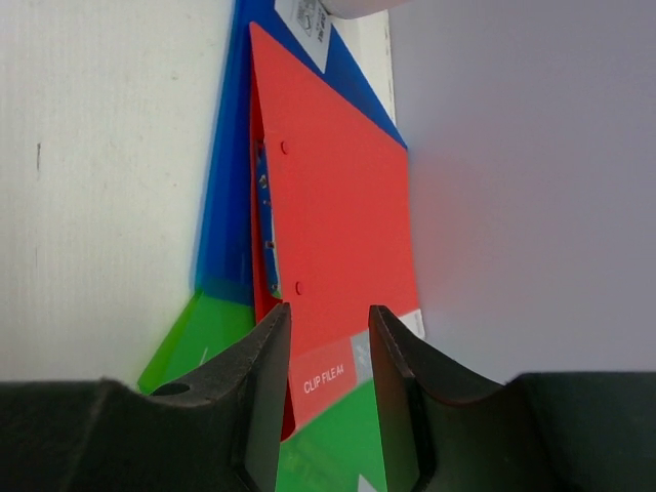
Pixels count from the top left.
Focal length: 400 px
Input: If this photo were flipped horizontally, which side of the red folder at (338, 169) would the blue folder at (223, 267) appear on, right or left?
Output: right
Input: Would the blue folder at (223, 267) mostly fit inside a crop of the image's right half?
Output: no
